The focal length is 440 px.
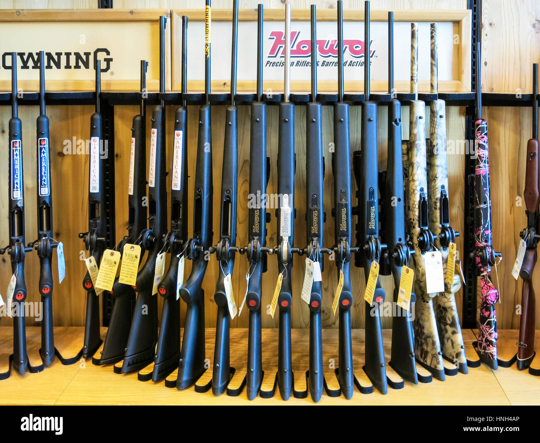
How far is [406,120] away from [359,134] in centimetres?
20

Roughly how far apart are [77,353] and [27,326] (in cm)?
43

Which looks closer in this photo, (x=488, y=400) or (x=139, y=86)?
(x=488, y=400)

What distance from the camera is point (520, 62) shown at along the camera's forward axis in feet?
5.96

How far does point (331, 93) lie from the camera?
1.76 meters

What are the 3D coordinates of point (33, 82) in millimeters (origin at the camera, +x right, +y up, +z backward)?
(-975, 574, -1812)

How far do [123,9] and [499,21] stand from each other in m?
1.55

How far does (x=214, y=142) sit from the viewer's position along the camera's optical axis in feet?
6.00

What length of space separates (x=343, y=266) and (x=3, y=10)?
170cm

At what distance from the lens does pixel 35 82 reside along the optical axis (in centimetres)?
181

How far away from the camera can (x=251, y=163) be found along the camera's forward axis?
1.56 metres

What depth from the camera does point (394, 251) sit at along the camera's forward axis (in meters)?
1.51

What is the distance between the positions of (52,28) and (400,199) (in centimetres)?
156

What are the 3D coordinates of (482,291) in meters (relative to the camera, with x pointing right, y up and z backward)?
(0.78, -0.26, -1.62)

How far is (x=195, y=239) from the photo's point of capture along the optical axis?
1.54 m

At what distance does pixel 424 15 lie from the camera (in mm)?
1769

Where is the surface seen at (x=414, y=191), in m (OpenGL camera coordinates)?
(0.53, 0.11, -1.60)

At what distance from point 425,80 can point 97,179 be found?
4.48 feet

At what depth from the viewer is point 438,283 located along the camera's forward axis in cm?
151

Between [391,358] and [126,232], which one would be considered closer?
[391,358]
